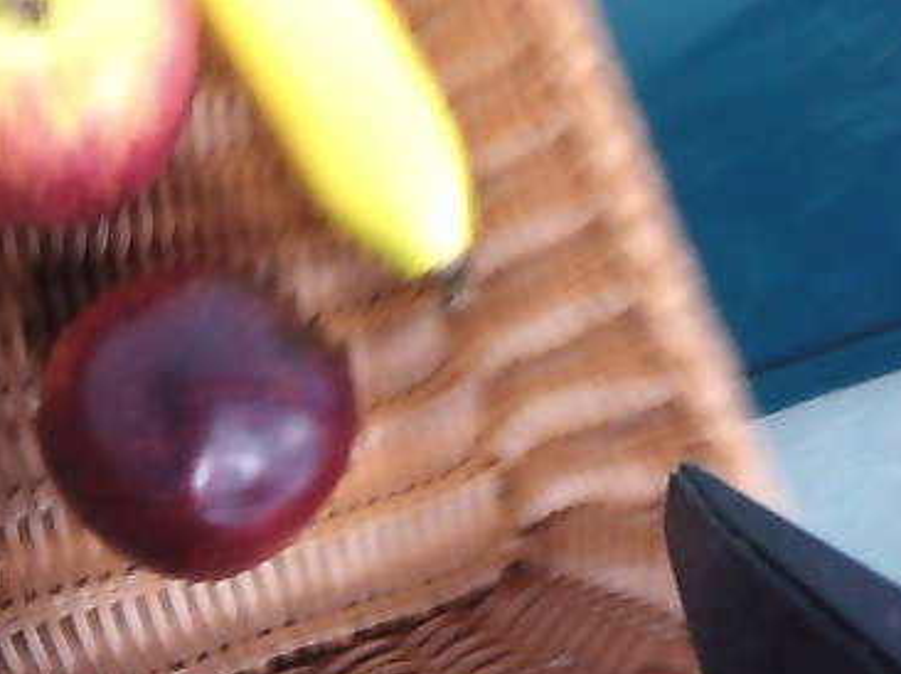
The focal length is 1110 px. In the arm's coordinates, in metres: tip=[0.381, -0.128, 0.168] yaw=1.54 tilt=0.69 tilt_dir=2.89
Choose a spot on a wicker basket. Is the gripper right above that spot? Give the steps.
Wicker basket: at (459, 650)
Where the gripper would land: (242, 538)
Offset right in the image ≈ 0.053 m
Offset up in the image ≈ -0.020 m
Image right, in the arm's axes = (cos(yaw), sin(yaw)) = (cos(1.54), sin(1.54)) = (0.031, 1.000)
Image up, in the arm's axes = (-sin(yaw), cos(yaw)) = (-1.000, 0.031)
Move = offset right * image right + offset up * image up = 0.053 * (0.031, 1.000) + (-0.020) * (-1.000, 0.031) = (0.022, 0.052) m
Target = tip + move = (0.381, -0.128) + (0.022, 0.052) = (0.403, -0.076) m
Length of the move = sqrt(0.022^2 + 0.052^2) = 0.056 m
Lined up (within 0.02 m)? 0.056 >= 0.02, so no
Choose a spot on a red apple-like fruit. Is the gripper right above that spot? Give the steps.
Red apple-like fruit: at (16, 13)
Where the gripper would land: (242, 538)
Offset right in the image ≈ -0.044 m
Offset up in the image ≈ 0.090 m
Image right, in the arm's axes = (cos(yaw), sin(yaw)) = (cos(1.54), sin(1.54)) = (0.031, 1.000)
Image up, in the arm's axes = (-sin(yaw), cos(yaw)) = (-1.000, 0.031)
Move = offset right * image right + offset up * image up = -0.044 * (0.031, 1.000) + 0.090 * (-1.000, 0.031) = (-0.091, -0.041) m
Target = tip + move = (0.381, -0.128) + (-0.091, -0.041) = (0.290, -0.169) m
Length of the move = sqrt((-0.091)^2 + (-0.041)^2) = 0.100 m
Lined up (within 0.02 m)? 0.100 >= 0.02, so no
